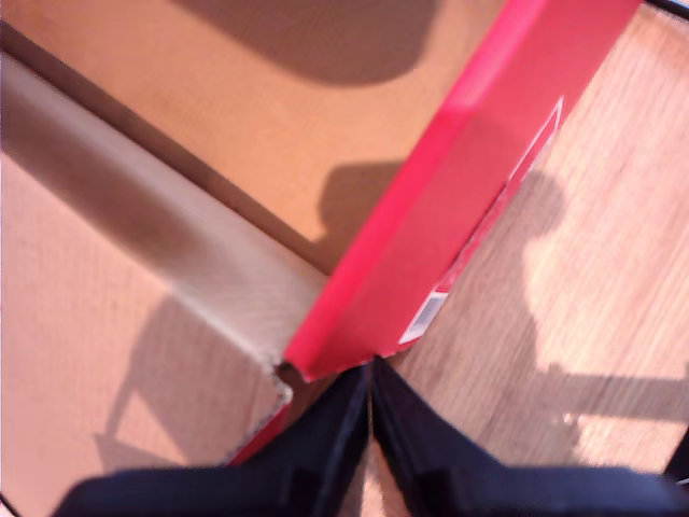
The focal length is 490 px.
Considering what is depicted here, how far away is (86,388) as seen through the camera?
4.98 inches

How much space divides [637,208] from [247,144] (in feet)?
0.530

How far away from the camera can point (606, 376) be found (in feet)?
0.570

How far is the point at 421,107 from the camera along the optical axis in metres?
0.198

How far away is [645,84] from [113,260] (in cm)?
18.4

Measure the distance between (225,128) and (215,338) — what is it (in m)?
0.156

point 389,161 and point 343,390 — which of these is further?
point 389,161

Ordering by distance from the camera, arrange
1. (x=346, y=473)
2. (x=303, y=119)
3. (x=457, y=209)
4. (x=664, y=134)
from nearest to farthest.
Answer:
(x=346, y=473) → (x=457, y=209) → (x=664, y=134) → (x=303, y=119)

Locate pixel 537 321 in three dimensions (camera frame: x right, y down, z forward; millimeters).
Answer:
(67, 20, 182)

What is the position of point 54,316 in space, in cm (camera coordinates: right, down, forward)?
(-7.8, 1.2, 12.6)

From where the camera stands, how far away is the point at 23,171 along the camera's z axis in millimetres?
116

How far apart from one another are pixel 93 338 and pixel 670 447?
0.182 m

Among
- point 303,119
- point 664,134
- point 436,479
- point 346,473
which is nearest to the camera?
point 436,479

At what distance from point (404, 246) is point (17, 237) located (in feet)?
0.327

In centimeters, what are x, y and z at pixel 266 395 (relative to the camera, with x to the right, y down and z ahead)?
(-1.7, 2.4, 9.3)

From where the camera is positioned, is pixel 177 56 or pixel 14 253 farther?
pixel 177 56

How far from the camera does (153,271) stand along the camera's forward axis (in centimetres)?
10.2

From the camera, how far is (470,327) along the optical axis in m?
0.189

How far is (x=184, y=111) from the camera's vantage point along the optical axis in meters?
0.235

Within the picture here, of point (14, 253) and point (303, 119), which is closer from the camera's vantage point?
point (14, 253)

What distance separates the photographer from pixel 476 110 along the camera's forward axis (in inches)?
3.44

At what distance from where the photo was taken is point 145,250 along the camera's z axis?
108 mm

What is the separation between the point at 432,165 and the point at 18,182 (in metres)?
0.100
